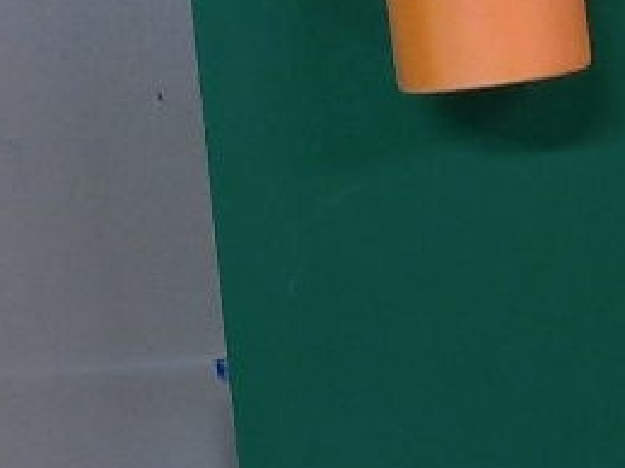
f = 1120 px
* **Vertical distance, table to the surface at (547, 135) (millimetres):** 70
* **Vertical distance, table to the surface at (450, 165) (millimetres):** 70
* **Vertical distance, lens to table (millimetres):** 350
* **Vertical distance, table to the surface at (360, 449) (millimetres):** 70
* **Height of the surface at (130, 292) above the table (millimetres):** 0
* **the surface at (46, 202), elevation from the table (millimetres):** 0
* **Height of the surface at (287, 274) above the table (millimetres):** 71
